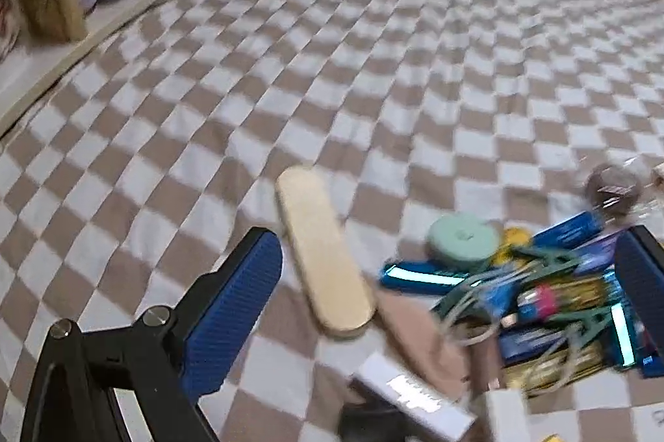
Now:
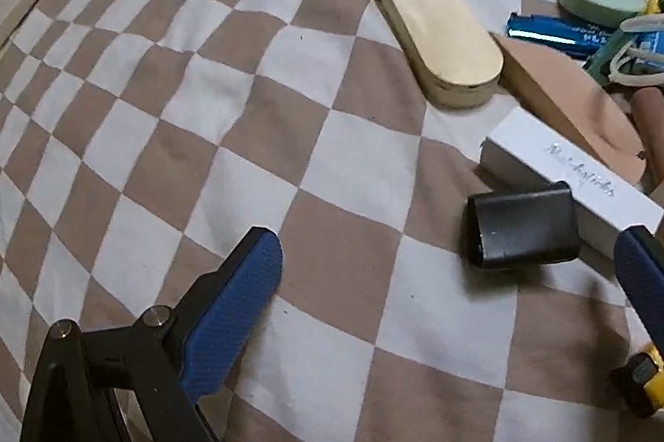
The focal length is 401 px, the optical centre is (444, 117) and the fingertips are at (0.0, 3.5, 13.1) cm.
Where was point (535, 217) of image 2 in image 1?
[379, 425]
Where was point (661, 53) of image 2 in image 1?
[494, 302]
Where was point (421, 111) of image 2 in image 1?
[315, 342]
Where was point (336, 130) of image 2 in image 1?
[259, 350]
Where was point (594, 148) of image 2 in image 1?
[430, 375]
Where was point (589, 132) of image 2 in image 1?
[429, 363]
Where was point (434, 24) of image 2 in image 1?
[325, 275]
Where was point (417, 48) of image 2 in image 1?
[313, 292]
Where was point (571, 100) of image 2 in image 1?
[419, 339]
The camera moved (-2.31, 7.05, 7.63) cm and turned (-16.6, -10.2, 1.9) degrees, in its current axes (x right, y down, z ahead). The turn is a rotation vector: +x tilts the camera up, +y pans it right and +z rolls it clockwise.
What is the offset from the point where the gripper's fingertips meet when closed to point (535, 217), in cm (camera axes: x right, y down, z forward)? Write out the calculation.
Match in image 1: (379, 425)
Lens distortion: too large to triangulate
Estimated depth ≈ 11.2 cm
Right of the camera = (x - centre x) · depth / focal length = (535 - 444) · 11.2 / 401 = 2.5 cm
Down from the camera = (y - centre y) · depth / focal length = (217 - 117) · 11.2 / 401 = 2.8 cm
Offset = (right, down, depth) - fingertips = (2.5, 2.8, 11.2) - (0.0, 3.5, 13.1) = (2.5, -0.7, -1.9) cm
Between the fingers? maybe
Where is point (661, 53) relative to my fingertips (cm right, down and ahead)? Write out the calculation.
Match in image 1: (494, 302)
Lens distortion: too large to triangulate
Estimated depth ≈ 16.5 cm
Right of the camera ≈ 10.1 cm
Down from the camera ≈ -3.0 cm
Offset = (right, down, depth) - fingertips = (10.1, -3.0, 16.5) - (0.0, 3.5, 13.1) = (10.1, -6.5, 3.4) cm
Between the fingers? no
